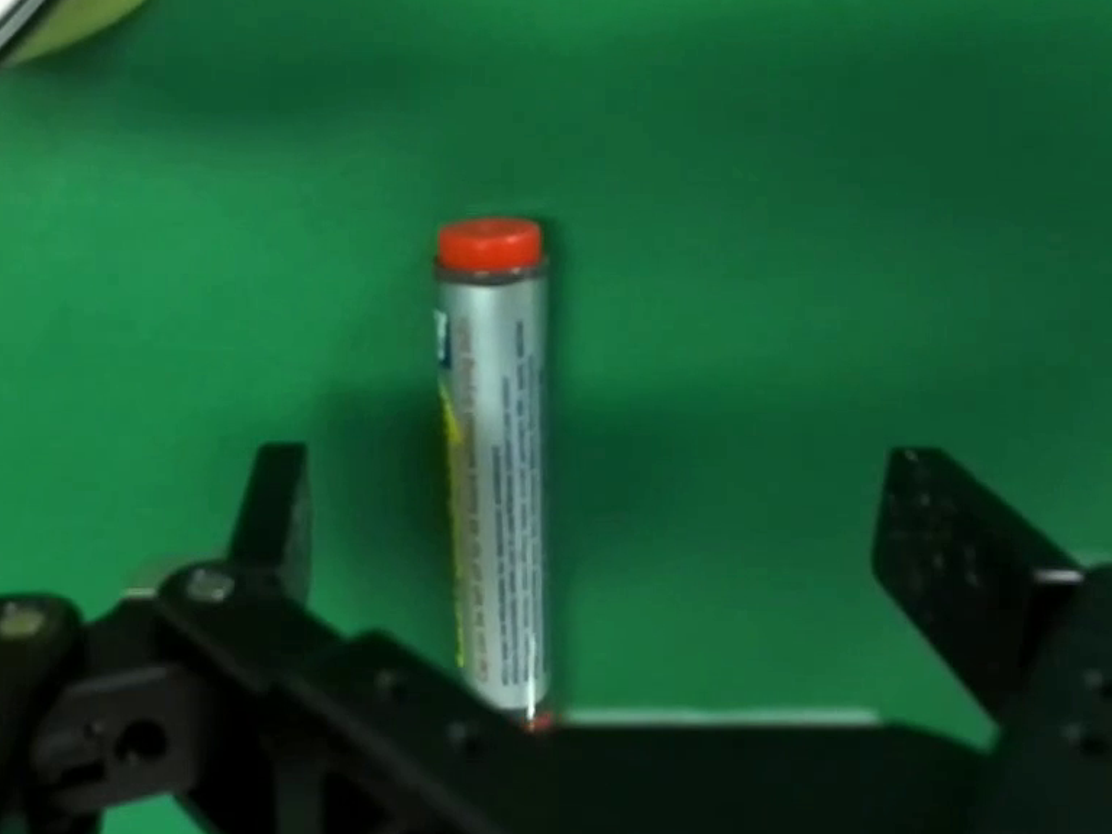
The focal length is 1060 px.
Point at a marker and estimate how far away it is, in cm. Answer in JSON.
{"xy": [490, 248], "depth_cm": 16.9}
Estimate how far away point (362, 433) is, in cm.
19.3
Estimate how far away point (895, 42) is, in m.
0.170
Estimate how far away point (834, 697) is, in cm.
21.3
